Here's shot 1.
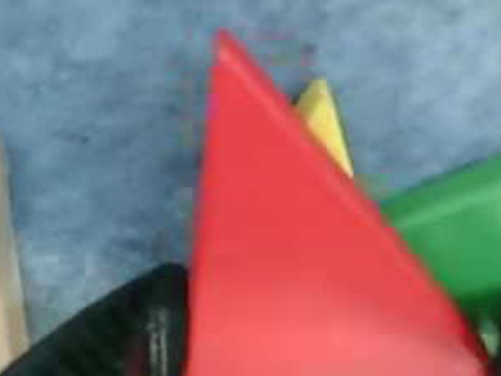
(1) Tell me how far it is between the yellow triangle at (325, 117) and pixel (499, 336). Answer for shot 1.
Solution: 40mm.
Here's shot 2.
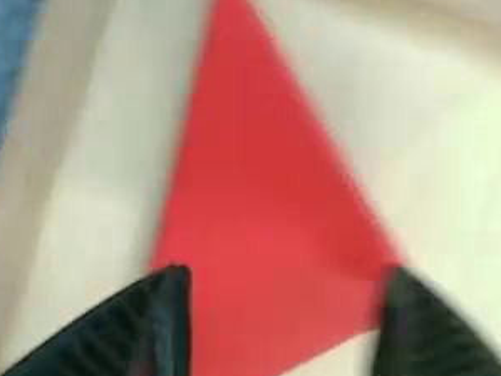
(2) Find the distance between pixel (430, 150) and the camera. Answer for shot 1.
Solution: 114mm.
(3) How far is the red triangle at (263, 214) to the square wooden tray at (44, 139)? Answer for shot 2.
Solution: 40mm.
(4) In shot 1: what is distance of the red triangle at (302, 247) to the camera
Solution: 104mm.
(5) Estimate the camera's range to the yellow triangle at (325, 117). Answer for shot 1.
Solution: 107mm.
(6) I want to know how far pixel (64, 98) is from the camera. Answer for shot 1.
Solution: 110mm.
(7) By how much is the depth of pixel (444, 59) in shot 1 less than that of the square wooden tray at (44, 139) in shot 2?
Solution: 23mm.
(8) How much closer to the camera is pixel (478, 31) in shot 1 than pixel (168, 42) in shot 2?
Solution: 26mm.
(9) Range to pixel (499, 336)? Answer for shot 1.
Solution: 110mm.
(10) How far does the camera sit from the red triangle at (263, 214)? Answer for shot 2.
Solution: 133mm.
